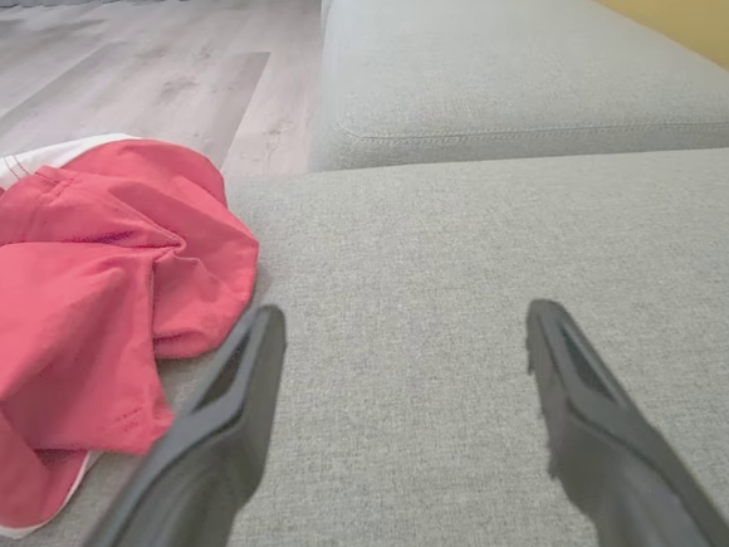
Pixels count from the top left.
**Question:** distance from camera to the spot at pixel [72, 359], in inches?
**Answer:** The depth is 10.0 inches.

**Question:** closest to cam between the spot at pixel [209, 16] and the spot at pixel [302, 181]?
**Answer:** the spot at pixel [302, 181]

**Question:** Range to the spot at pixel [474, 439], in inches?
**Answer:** Around 9.7 inches.

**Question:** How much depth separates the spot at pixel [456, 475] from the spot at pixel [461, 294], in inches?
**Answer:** The spot at pixel [461, 294] is farther by 3.5 inches.

